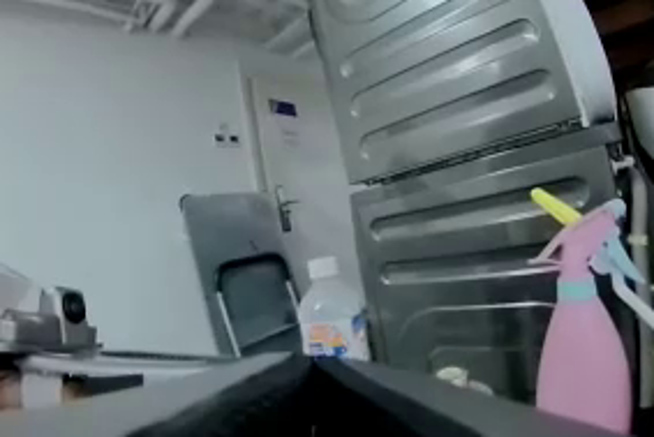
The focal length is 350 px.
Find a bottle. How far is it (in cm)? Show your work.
Pixel: (333, 308)
Edges: (299, 308), (361, 308)
Apparent span = 361 - 299 = 62 px
Actual span ≈ 6.4 cm
Distance from the camera = focal length · actual span / apparent span = 350 · 6.4 / 62 = 36.1 cm
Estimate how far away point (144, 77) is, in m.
1.963
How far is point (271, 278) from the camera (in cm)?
202.4
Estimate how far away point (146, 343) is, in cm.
159.5
